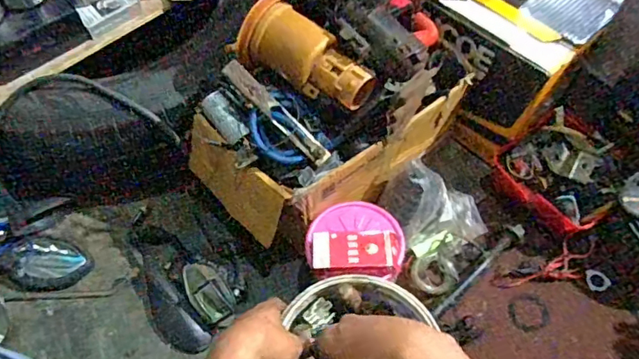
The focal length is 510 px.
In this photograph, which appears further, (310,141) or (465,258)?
(465,258)

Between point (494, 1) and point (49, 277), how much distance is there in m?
0.773

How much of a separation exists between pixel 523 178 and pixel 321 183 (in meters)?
0.321

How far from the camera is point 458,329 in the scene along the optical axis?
2.411 feet

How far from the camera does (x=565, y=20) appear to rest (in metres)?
0.754

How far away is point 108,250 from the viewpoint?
2.597 feet

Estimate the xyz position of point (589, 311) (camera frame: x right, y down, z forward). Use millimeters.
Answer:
(385, 190, 757)

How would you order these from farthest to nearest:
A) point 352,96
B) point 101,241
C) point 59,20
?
point 101,241 > point 59,20 > point 352,96

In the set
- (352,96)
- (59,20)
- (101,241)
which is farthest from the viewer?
(101,241)

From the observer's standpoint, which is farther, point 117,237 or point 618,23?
point 117,237

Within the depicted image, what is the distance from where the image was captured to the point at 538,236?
780 millimetres

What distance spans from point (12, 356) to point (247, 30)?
44.9 cm

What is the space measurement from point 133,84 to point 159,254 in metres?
0.262

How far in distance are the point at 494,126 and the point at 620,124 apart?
0.175m

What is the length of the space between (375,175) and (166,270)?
348 millimetres

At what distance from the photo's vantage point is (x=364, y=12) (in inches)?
24.17

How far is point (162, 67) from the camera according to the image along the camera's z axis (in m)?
0.734

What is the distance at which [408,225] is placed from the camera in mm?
762

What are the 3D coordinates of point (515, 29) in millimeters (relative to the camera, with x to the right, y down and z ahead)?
(266, -205, 719)

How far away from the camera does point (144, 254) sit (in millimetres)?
788

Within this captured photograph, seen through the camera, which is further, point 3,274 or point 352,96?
point 3,274

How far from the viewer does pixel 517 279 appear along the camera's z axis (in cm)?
76.3

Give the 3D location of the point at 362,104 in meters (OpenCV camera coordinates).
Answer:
(0.054, -0.095, 0.657)
